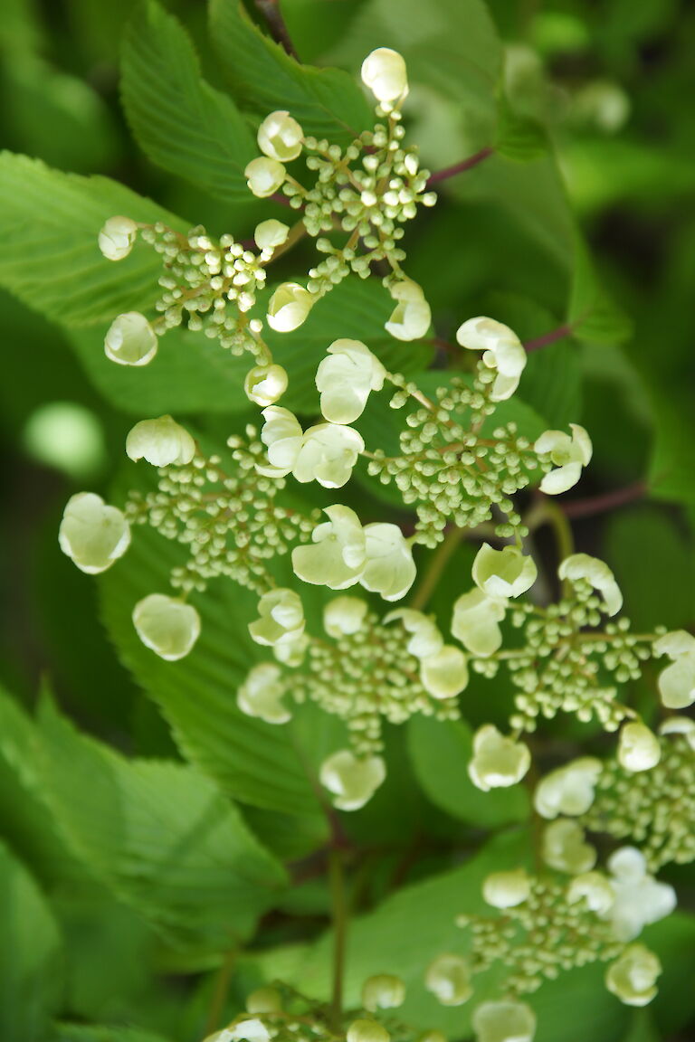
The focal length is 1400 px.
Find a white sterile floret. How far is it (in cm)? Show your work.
Location: (635, 895)
Opposite edges: (628, 846), (638, 936)
Apparent size = sqrt((638 - 628)^2 + (936 - 846)^2) = 91 px
Actual size: about 1.5 cm
Depth = focal length * actual size / apparent size = 1400 * 1.5 / 91 = 23.1 cm
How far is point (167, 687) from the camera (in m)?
0.247
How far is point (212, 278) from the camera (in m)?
0.201
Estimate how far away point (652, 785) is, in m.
0.228
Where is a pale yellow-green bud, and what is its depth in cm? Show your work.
Location: (93, 533)
Opposite edges: (78, 492), (105, 570)
Apparent size = sqrt((105 - 78)^2 + (570 - 492)^2) = 83 px
Actual size: about 1.2 cm
Depth = focal length * actual size / apparent size = 1400 * 1.2 / 83 = 20.2 cm
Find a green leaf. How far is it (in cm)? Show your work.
Location: (157, 838)
Opposite edges: (41, 734), (255, 920)
Apparent size = sqrt((255 - 41)^2 + (920 - 734)^2) = 284 px
Actual size: about 5.2 cm
Depth = focal length * actual size / apparent size = 1400 * 5.2 / 284 = 25.6 cm
